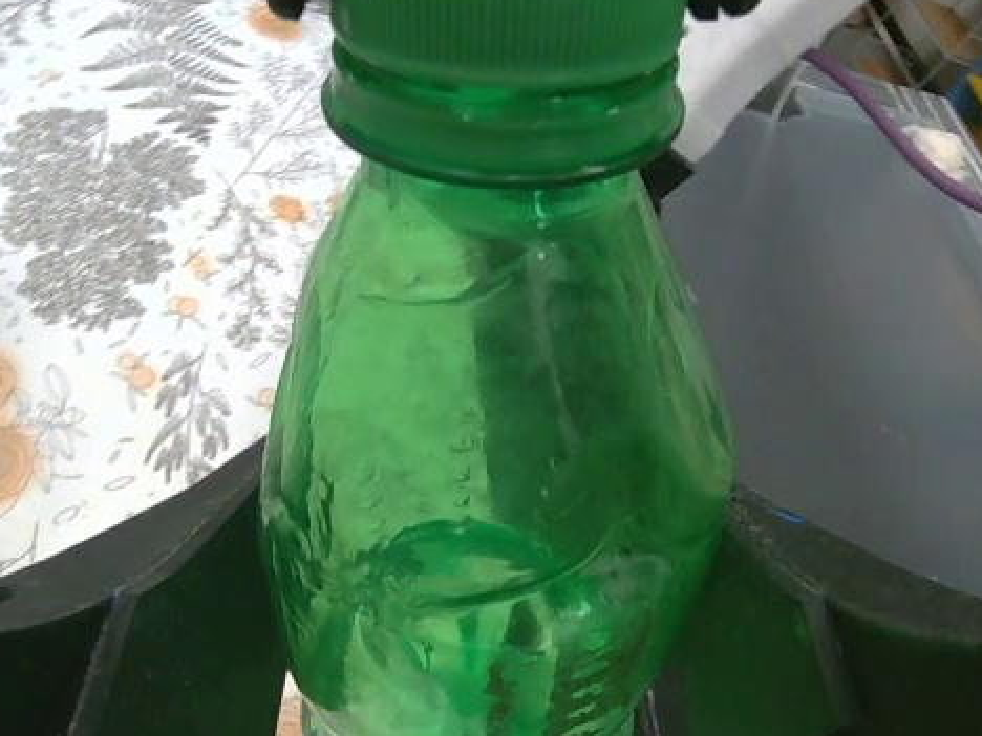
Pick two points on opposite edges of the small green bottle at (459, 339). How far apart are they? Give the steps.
True size ≈ 4.5 cm
Edge pixels: (292, 339), (699, 339)
Size in pixels = 699 - 292 = 407 px
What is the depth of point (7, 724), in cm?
5.6
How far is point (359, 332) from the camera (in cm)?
8.0
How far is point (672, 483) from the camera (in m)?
0.089
